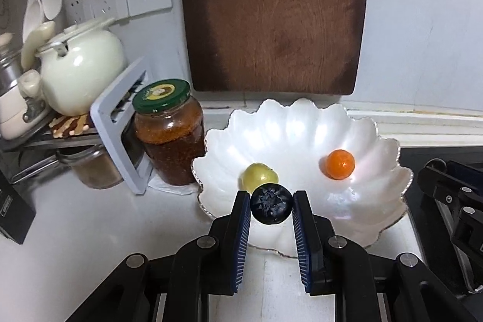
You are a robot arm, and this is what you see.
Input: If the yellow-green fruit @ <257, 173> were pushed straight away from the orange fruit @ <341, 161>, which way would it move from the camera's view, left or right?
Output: left
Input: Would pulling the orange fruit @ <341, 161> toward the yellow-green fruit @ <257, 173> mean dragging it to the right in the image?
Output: no
